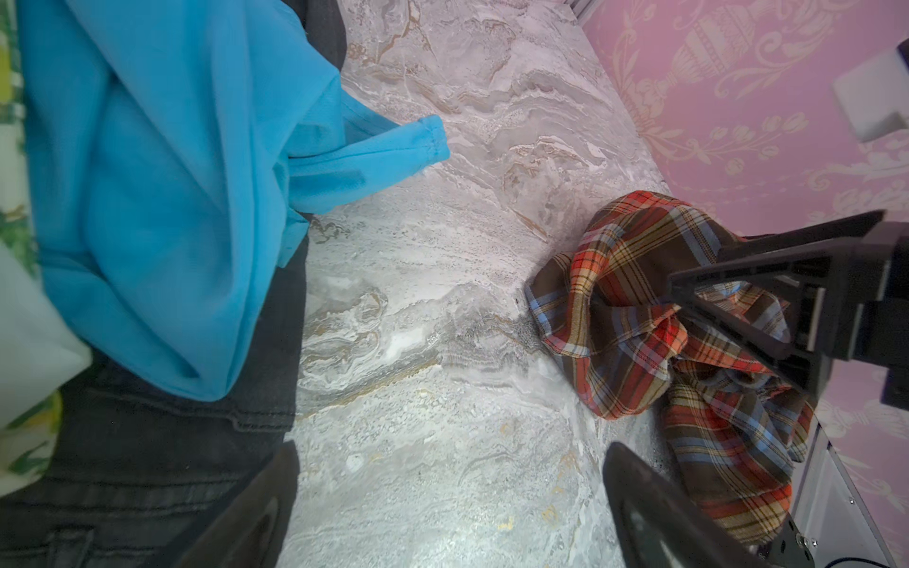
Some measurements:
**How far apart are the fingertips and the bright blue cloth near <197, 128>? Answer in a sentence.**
That's about 12.6 cm.

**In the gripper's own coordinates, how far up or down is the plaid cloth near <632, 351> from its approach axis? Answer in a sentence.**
It's 8.9 cm down.

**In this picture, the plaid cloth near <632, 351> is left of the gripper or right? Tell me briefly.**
Right, that's it.

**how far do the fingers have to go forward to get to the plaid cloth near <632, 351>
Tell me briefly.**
15.8 cm or so.

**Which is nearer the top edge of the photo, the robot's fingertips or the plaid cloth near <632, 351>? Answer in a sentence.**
The plaid cloth near <632, 351> is closer to the top edge than the robot's fingertips.

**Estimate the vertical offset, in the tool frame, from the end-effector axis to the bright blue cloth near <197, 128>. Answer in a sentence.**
The gripper should go 8.2 cm up.

